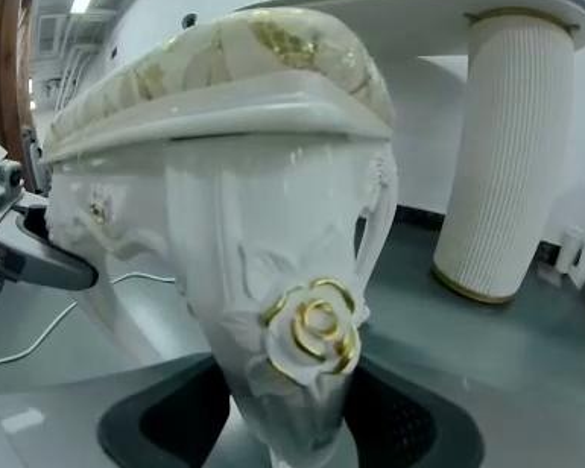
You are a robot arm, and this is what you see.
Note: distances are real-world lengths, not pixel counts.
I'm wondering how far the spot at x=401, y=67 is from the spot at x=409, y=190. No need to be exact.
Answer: About 55 centimeters
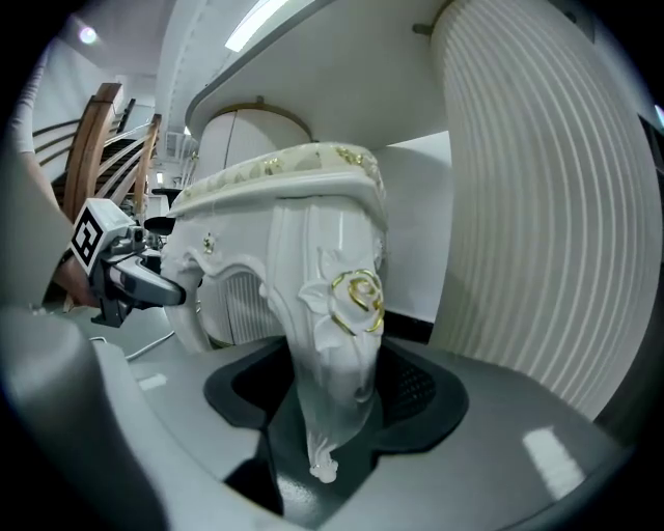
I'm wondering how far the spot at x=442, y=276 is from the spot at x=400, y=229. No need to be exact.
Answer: About 24 centimeters
